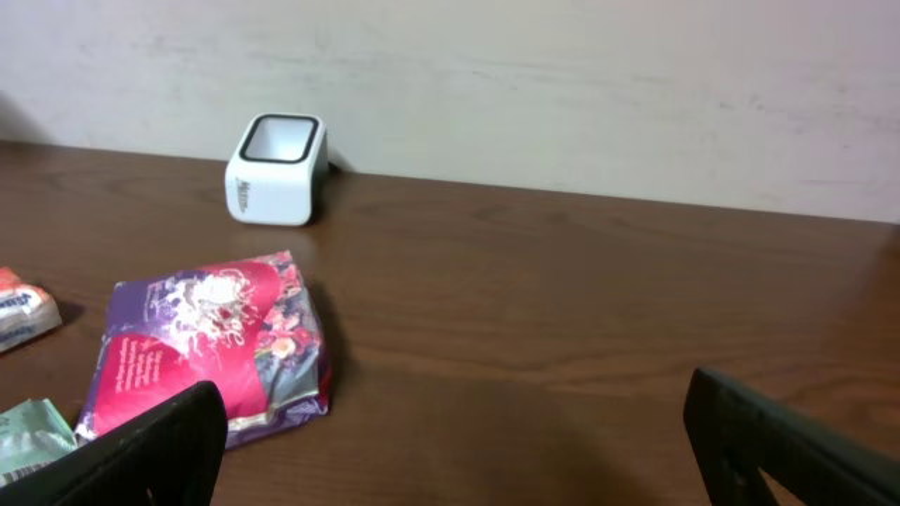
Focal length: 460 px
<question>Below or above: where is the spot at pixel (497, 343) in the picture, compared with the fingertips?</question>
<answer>Above.</answer>
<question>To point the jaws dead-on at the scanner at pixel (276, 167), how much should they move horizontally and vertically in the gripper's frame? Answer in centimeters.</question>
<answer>Left 17.4 centimeters / down 4.4 centimeters.</answer>
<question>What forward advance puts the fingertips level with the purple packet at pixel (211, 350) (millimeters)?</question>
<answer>128 millimeters.</answer>
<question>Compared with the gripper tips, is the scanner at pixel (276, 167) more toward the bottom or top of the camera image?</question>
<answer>Top.</answer>
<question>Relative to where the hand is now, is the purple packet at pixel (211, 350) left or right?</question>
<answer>Left.</answer>
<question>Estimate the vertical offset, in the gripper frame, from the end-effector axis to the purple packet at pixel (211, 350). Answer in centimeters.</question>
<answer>Down 7.9 centimeters.</answer>
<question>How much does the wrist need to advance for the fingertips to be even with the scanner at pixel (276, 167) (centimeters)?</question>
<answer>38.1 centimeters.</answer>
